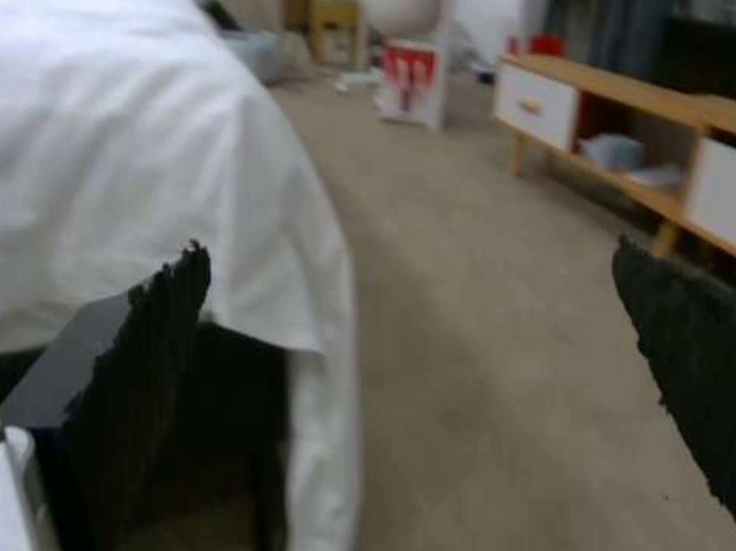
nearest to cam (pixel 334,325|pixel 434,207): Pixel 334,325
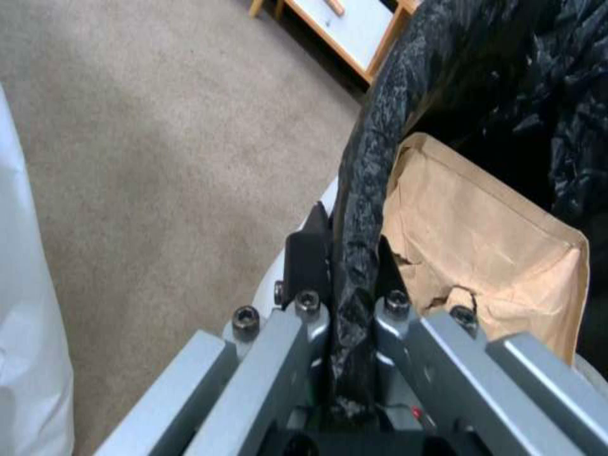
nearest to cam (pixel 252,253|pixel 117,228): Pixel 117,228
